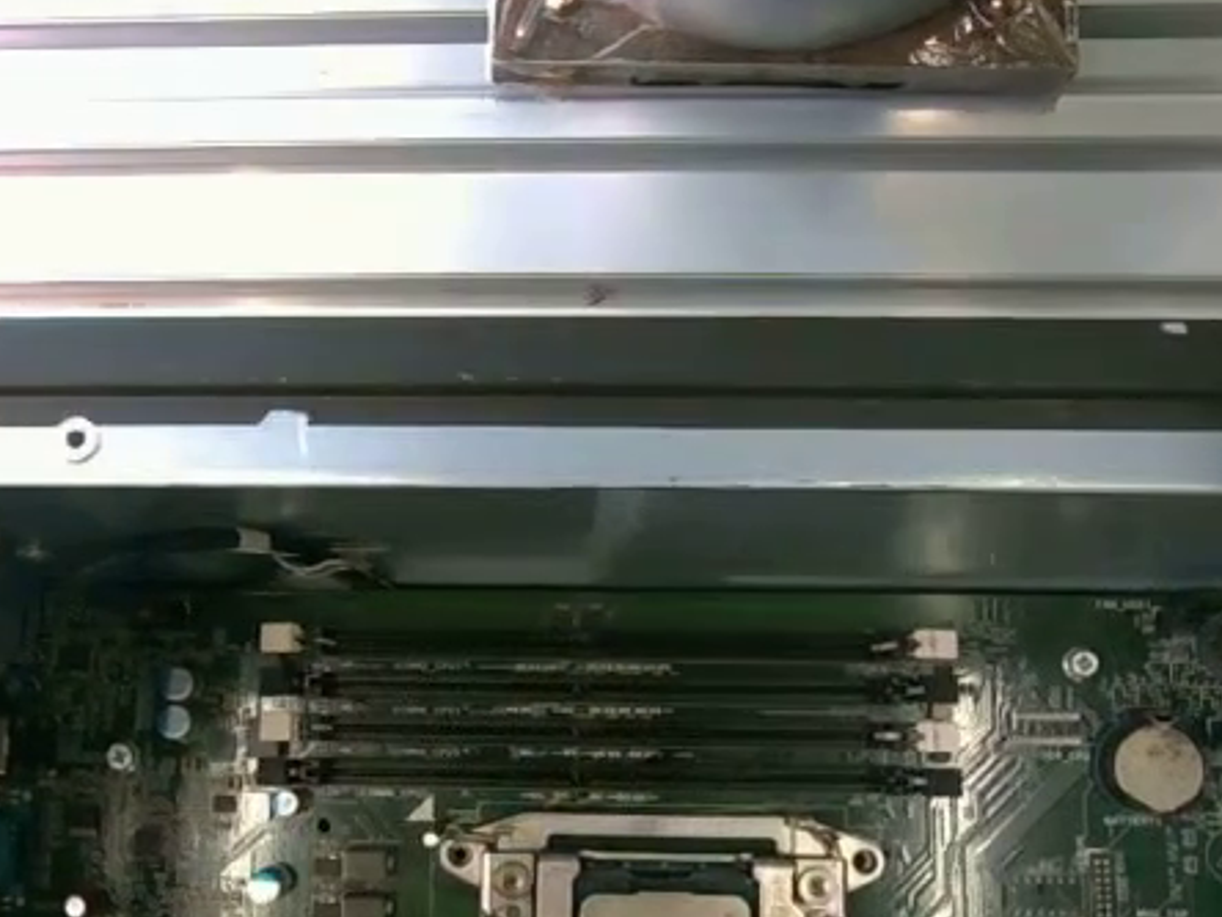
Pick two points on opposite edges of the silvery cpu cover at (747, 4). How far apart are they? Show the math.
Real span ≈ 15.7 cm
Opposite edges: (496, 4), (1074, 4)
Apparent span = 1074 - 496 = 578 px
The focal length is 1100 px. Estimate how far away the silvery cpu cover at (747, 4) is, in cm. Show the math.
Depth = focal length · real span / apparent span = 1100 · 15.7 / 578 = 29.9 cm
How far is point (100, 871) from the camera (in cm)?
26.0
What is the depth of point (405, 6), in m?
0.312
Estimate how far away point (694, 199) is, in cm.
30.3
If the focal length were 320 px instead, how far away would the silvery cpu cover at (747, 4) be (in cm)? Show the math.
Depth = focal length · real span / apparent span = 320 · 15.7 / 578 = 8.7 cm
